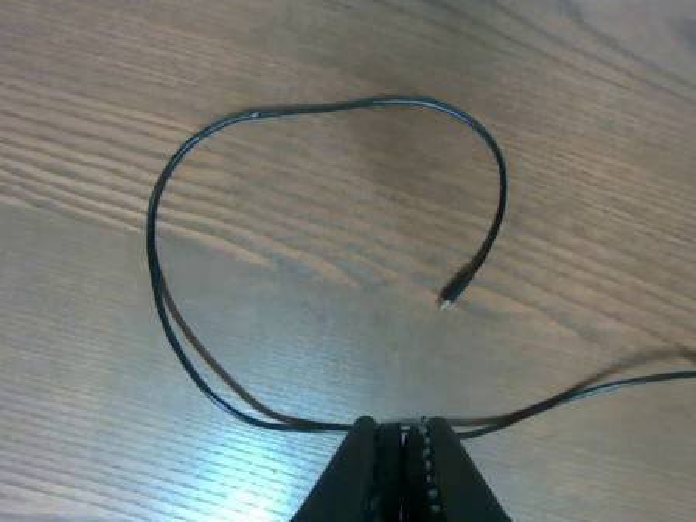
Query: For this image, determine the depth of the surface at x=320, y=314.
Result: 13.7 inches
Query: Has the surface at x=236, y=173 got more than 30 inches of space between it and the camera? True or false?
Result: False
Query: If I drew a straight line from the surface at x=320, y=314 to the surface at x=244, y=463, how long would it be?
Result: 4.3 inches
